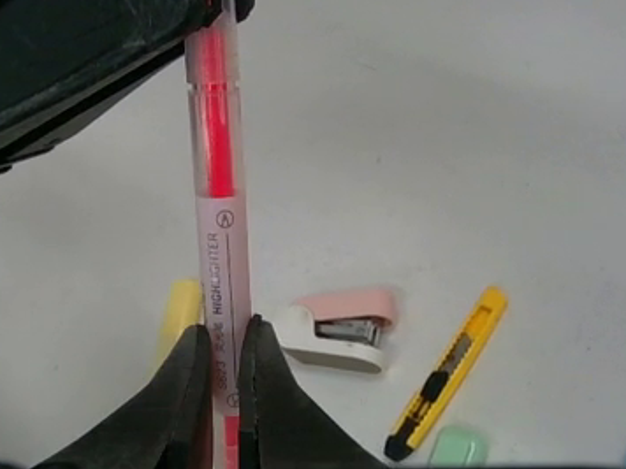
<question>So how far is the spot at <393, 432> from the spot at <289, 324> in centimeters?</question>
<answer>about 8.1 centimetres</answer>
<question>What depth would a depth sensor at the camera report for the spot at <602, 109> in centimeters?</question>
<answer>about 39.2 centimetres</answer>
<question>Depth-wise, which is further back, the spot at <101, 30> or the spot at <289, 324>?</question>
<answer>the spot at <289, 324></answer>
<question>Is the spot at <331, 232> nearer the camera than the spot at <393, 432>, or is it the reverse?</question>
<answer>the spot at <393, 432></answer>
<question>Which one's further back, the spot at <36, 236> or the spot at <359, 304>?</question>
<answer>the spot at <36, 236></answer>
